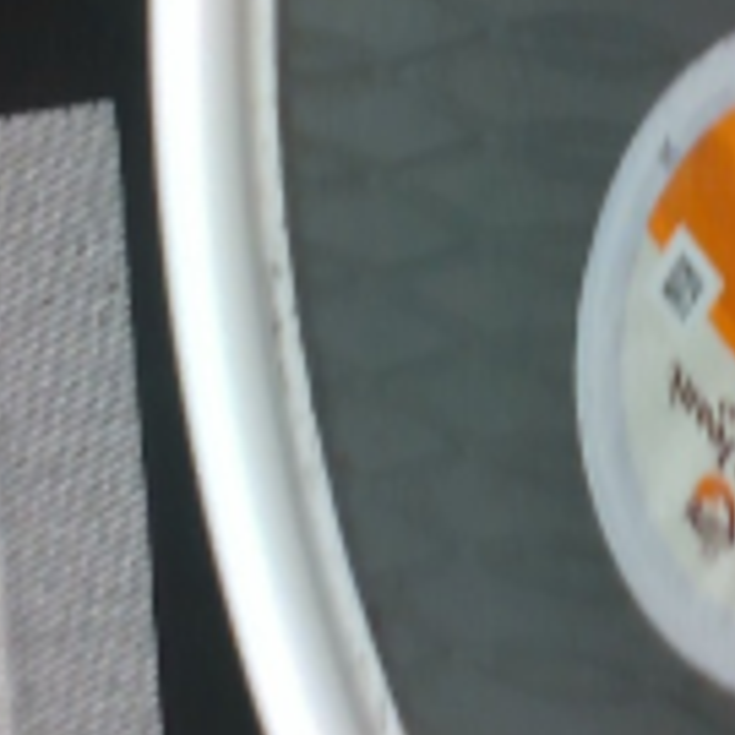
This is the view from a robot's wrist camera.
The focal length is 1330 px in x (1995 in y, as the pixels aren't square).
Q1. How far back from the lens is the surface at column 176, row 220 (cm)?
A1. Its depth is about 19.1 cm.

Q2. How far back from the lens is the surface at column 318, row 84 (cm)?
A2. Its depth is about 19.4 cm.

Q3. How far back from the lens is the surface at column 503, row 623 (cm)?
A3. Its depth is about 19.7 cm.

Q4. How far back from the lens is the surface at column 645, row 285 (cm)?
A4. Its depth is about 14.9 cm.

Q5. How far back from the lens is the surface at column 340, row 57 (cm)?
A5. Its depth is about 19.4 cm.

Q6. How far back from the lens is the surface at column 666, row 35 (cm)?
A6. Its depth is about 18.7 cm.

